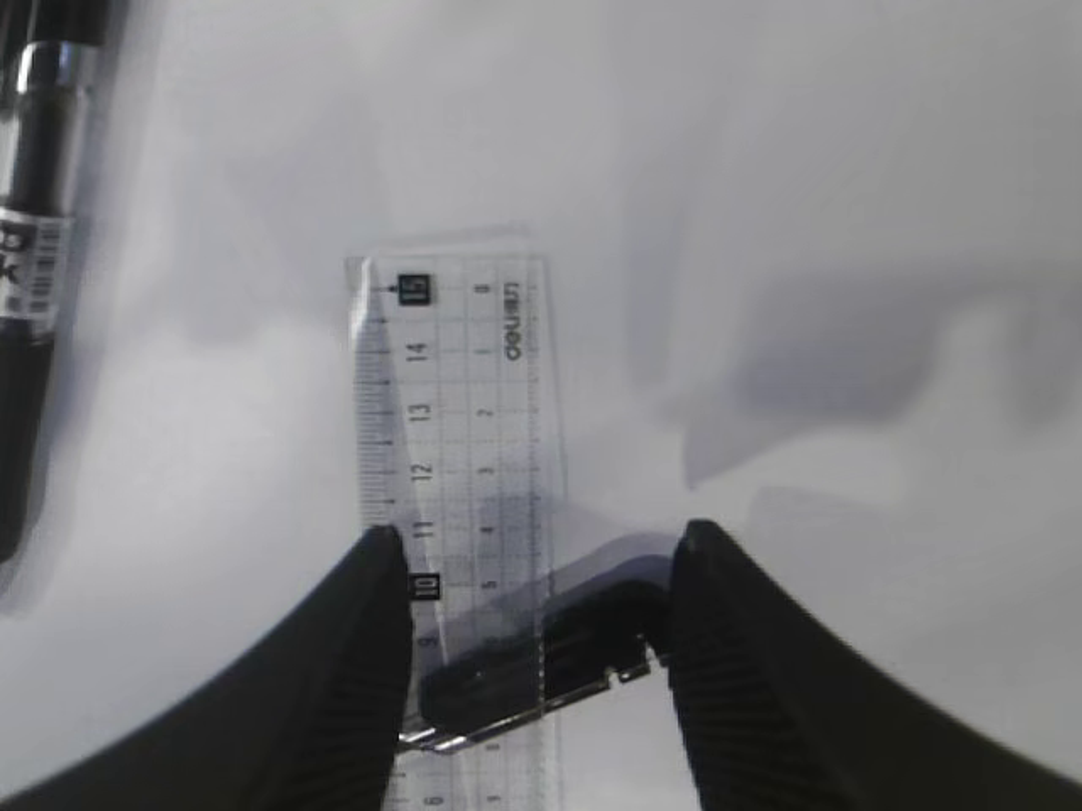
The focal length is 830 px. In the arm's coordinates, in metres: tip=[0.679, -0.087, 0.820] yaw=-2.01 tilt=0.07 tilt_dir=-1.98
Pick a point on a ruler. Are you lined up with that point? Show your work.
Ruler: pixel (452, 457)
Spot straight below the gripper: (524, 461)
Offset right in the image ≈ -0.013 m
Offset up in the image ≈ 0.001 m
Image right, in the arm's axes = (cos(yaw), sin(yaw)) = (cos(-2.01), sin(-2.01)) = (-0.425, -0.905)
Image up, in the arm's axes = (-sin(yaw), cos(yaw)) = (0.905, -0.425)
Move = offset right × image right + offset up × image up = -0.013 × (-0.425, -0.905) + 0.001 × (0.905, -0.425) = (0.006, 0.011) m
Target = tip + move = (0.679, -0.087) + (0.006, 0.011) = (0.685, -0.076) m
Distance to move = √(0.006² + 0.011²) = 0.013 m
Lined up (within 0.02 m)? 0.013 < 0.02, so yes
